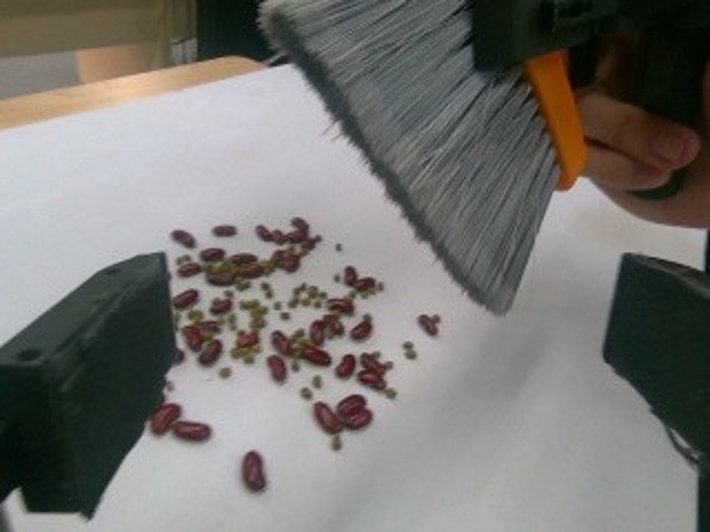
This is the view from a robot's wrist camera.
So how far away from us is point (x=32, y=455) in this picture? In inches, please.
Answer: It's 2.4 inches away.
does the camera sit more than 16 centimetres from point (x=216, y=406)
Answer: Yep
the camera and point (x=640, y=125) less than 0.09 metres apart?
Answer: Nope
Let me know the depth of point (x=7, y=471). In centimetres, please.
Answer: 5.9 centimetres from the camera.
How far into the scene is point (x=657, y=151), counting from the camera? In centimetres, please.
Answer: Its depth is about 20.0 centimetres.
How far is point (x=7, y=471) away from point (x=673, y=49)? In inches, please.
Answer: About 9.0 inches apart.
